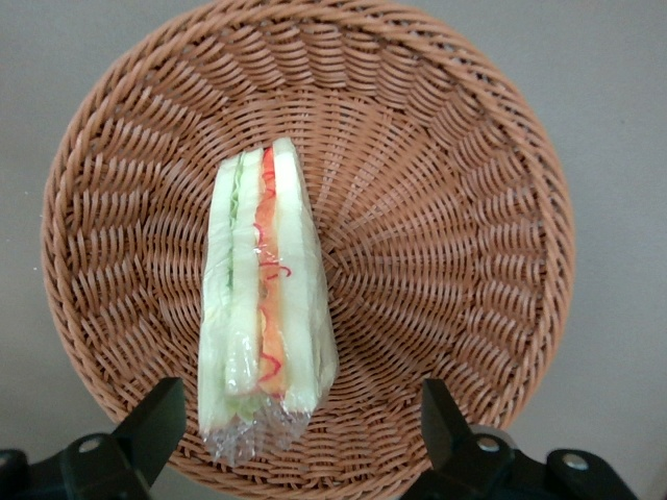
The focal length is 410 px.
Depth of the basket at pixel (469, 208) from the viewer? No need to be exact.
25 centimeters

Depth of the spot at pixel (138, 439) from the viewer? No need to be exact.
11 centimeters

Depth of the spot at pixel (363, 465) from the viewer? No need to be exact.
26 centimeters

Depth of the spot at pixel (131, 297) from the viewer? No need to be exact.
26 centimeters

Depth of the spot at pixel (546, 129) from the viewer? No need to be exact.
26 centimeters

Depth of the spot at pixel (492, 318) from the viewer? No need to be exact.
25 centimeters

